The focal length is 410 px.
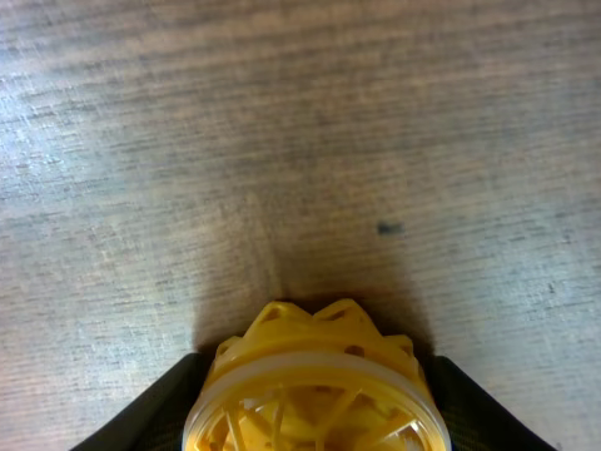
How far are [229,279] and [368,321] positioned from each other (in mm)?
32

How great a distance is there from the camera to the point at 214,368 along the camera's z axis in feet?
0.266

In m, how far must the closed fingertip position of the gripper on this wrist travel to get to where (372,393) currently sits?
0.026

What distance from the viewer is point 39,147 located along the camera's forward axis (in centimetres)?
8.1

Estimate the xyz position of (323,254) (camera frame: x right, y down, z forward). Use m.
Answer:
(0.005, 0.006, 0.088)

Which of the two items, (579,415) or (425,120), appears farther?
(579,415)

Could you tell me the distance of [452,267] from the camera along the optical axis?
0.289 feet

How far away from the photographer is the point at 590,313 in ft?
0.301

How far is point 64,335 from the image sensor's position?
0.322 ft

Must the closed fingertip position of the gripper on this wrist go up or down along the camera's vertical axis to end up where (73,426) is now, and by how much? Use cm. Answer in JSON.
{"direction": "down", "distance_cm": 1.9}

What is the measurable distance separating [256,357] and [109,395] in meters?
0.052

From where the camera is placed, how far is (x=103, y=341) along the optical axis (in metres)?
0.099

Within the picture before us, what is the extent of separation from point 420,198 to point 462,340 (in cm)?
3.9

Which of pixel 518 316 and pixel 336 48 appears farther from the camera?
pixel 518 316

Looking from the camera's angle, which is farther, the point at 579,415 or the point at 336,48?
the point at 579,415

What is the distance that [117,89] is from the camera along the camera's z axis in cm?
7.6

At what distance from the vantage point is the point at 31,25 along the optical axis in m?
0.072

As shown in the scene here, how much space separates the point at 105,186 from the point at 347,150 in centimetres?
4.9

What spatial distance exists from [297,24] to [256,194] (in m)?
0.032

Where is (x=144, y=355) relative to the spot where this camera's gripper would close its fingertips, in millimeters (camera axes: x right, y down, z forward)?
(-42, -3, 5)

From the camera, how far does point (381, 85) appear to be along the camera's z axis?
0.074 metres

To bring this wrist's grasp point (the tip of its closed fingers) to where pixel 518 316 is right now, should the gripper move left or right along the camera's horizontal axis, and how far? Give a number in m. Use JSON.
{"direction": "right", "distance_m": 0.047}

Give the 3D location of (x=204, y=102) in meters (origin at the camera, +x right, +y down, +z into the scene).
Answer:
(-0.018, -0.023, 0.076)

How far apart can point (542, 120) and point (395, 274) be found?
4.3 cm

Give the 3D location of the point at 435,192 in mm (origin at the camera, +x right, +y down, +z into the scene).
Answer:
(28, -7, 82)
